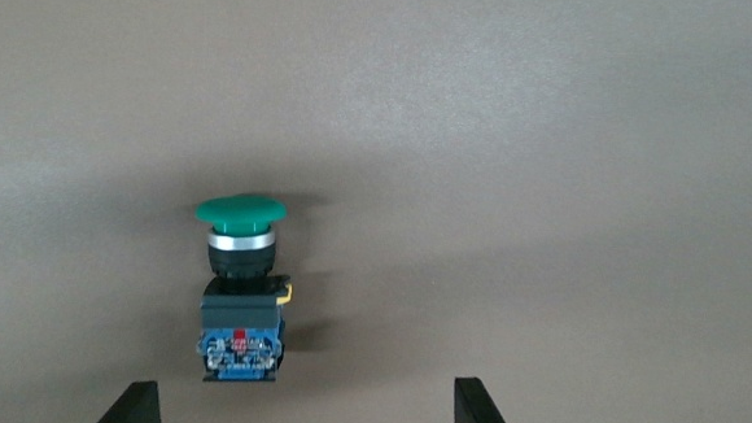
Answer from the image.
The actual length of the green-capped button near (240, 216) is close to 39 mm.
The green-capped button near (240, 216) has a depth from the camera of 221 mm.
